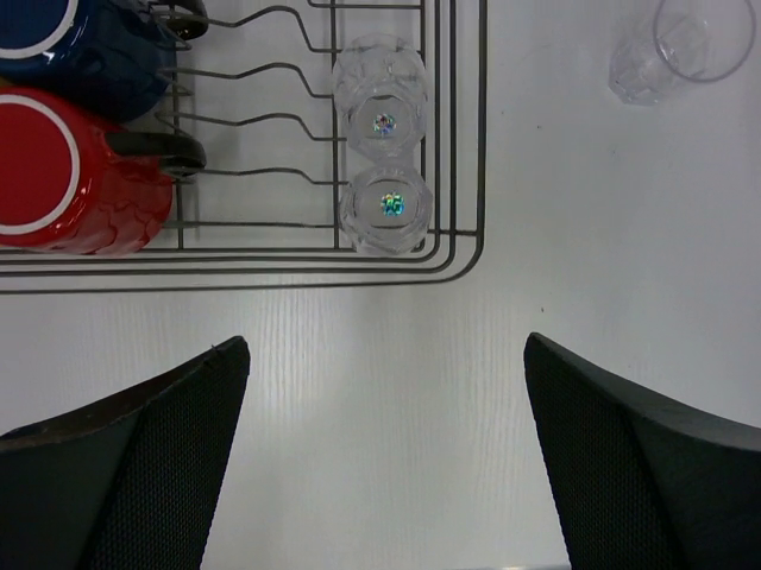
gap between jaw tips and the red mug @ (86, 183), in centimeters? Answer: 18.7 centimeters
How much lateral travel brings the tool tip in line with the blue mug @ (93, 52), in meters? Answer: 0.153 meters left
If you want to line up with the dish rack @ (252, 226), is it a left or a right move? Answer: left
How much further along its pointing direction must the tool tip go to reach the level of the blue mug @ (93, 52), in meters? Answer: 0.169 meters
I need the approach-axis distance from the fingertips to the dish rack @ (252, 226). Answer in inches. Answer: 6.8 inches
